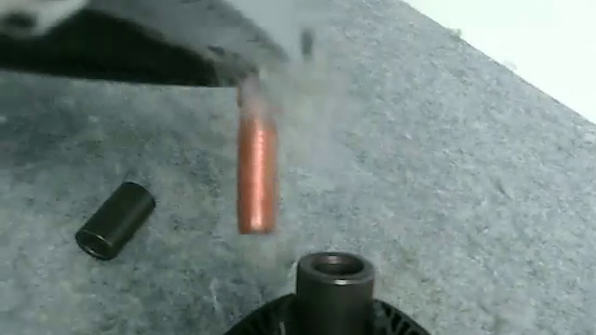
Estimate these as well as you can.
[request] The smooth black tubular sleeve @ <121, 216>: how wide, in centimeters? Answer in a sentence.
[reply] Side to side, the width of the smooth black tubular sleeve @ <121, 216> is about 1.8 centimeters.
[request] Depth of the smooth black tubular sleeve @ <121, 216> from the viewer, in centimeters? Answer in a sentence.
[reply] The estimated depth of the smooth black tubular sleeve @ <121, 216> from the camera is 21.1 centimeters.
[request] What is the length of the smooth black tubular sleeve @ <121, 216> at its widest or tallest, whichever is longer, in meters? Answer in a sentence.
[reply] The longest side of the smooth black tubular sleeve @ <121, 216> is approximately 0.038 meters.
